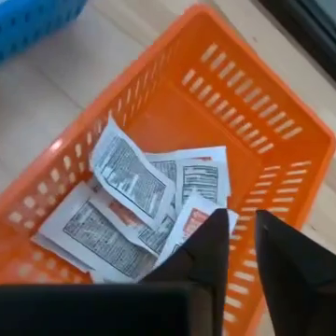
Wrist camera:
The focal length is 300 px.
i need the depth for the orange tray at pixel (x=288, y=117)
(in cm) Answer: I'd estimate 17.5 cm.
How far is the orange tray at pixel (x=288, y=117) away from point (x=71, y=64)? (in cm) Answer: That's roughly 13.2 cm.
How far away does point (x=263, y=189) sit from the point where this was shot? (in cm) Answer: The depth is 19.4 cm.
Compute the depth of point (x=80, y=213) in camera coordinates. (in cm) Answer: Maybe 16.3 cm.
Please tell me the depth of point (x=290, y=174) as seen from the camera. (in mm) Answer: Looks like 182 mm.
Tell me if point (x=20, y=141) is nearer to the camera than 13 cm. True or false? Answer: false
